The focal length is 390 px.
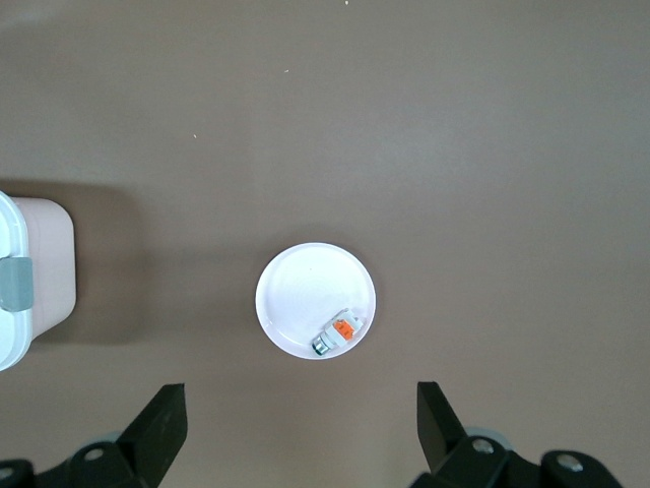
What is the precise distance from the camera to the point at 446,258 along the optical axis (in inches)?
23.99

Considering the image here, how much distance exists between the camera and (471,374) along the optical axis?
0.633 meters

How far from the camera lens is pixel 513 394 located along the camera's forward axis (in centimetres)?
63.6

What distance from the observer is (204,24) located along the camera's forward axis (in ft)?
1.870

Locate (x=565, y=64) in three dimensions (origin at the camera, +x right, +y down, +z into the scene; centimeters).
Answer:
(34.8, -26.5, 56.9)

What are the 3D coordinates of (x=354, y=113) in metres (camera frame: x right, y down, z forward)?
(0.041, -0.196, 0.583)

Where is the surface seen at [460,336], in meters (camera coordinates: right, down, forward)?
(0.213, 0.144, 0.625)

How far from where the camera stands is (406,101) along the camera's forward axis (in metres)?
0.580

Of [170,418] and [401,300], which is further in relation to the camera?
[401,300]

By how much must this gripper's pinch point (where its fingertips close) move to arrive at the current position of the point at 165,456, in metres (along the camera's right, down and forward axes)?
(-0.042, 0.010, -0.036)

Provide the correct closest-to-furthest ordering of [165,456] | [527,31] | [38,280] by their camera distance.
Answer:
[165,456]
[38,280]
[527,31]

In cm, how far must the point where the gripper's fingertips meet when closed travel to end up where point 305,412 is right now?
52.8

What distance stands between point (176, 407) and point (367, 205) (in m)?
0.489

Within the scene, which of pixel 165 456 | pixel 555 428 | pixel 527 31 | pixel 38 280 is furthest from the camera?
pixel 555 428

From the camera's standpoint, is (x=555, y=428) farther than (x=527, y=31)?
Yes

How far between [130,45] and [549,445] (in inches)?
36.02

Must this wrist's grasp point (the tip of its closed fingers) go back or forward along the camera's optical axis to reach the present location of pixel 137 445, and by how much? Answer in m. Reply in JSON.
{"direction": "back", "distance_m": 0.050}

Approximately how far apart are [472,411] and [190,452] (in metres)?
0.476

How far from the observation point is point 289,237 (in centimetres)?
60.9

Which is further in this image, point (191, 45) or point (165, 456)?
point (191, 45)

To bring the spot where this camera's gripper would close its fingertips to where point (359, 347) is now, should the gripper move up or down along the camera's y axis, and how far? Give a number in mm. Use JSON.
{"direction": "down", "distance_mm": 103}

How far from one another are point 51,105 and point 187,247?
0.965ft

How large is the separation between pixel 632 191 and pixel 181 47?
2.331 ft

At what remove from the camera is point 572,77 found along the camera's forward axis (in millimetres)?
571

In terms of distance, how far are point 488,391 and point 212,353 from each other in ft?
1.482

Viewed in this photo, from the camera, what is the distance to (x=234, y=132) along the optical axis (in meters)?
0.590

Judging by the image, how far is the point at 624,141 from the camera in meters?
0.582
